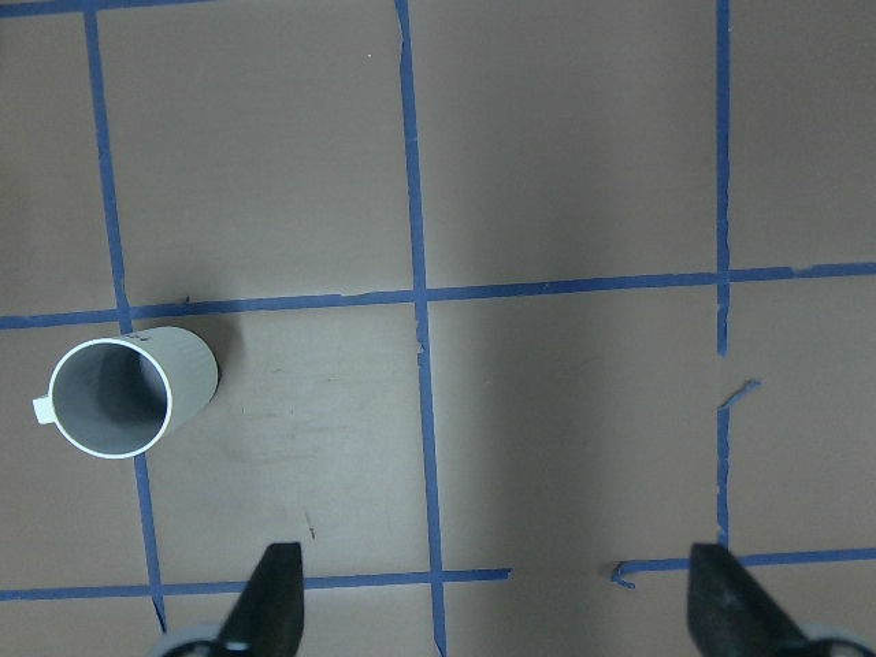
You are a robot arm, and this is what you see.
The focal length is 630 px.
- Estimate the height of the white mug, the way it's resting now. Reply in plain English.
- In this pose, the height of the white mug is 9.2 centimeters.
